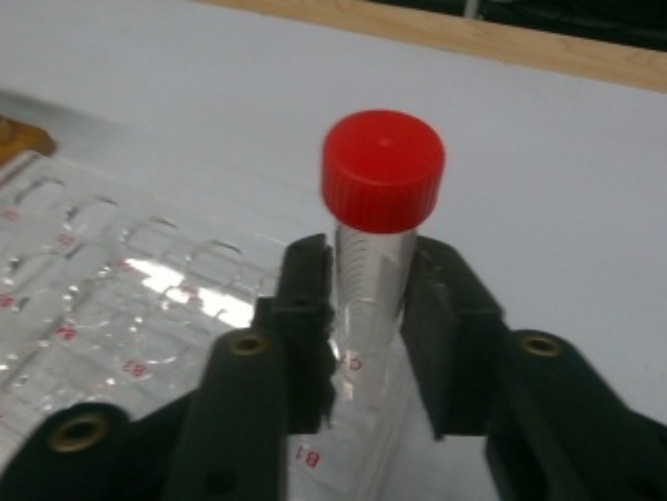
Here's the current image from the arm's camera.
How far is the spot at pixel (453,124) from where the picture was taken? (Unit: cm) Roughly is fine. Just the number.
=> 28
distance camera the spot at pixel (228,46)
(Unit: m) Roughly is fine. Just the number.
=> 0.35
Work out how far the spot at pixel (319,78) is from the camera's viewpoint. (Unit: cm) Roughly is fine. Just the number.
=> 32
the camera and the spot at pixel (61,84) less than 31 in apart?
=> Yes
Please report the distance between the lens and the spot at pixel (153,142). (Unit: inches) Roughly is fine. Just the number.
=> 11
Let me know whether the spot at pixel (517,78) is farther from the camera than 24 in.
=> No
